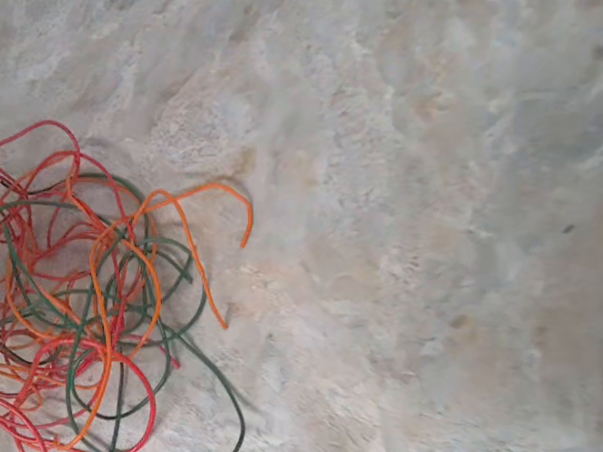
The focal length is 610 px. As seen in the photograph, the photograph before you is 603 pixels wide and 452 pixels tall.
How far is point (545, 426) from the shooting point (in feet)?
0.734

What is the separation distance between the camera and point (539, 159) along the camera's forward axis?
0.251 m

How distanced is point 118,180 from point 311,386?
151 millimetres

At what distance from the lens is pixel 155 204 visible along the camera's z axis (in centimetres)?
31.3

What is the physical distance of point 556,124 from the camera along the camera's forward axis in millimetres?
252

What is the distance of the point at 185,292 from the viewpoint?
29.3 centimetres

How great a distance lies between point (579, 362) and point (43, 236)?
0.885 feet

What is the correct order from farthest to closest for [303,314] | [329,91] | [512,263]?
[329,91] → [303,314] → [512,263]

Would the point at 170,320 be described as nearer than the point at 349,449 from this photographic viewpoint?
No

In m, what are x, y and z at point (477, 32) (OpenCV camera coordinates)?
(0.063, -0.065, 0.273)

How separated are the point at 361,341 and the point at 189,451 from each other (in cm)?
9.2

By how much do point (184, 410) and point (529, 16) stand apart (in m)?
0.200

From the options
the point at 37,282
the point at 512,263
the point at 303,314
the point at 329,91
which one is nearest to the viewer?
the point at 512,263

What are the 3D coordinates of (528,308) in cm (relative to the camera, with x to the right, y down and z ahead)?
(7.8, 3.0, 23.7)

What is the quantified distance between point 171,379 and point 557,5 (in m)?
0.204

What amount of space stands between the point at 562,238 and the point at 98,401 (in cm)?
21.0

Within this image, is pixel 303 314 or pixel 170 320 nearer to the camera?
pixel 303 314

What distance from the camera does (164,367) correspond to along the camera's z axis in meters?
0.286

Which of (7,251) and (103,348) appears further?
(7,251)

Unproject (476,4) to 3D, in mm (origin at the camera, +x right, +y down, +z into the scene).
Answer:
(62, -75, 276)

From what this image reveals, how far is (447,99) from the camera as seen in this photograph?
0.270 meters

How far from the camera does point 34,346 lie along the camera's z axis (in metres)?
0.319

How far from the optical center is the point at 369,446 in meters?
0.242
